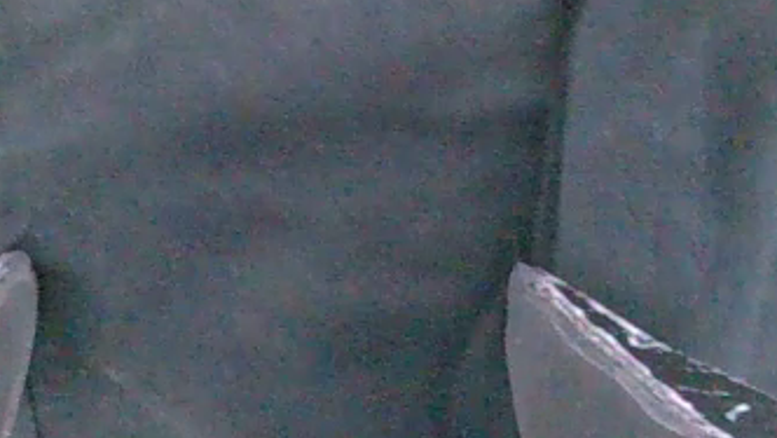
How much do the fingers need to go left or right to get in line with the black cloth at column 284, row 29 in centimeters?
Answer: 0.3 centimetres right
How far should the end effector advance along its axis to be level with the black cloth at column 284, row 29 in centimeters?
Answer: 2.3 centimetres
